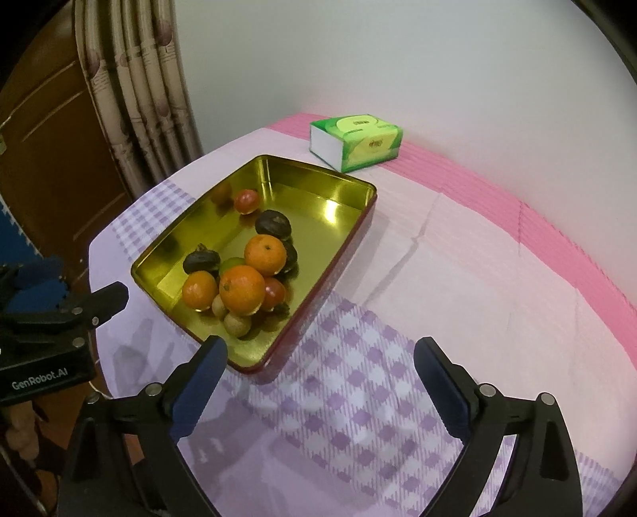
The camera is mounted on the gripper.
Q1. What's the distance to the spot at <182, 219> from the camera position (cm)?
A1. approximately 24.0 cm

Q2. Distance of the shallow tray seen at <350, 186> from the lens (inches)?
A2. approximately 11.1 in

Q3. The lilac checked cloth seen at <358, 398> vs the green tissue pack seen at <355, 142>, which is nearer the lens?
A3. the lilac checked cloth

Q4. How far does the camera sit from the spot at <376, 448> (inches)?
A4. approximately 5.9 in

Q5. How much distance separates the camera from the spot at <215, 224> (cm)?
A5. approximately 29.1 cm

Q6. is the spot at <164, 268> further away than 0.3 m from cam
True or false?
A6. false

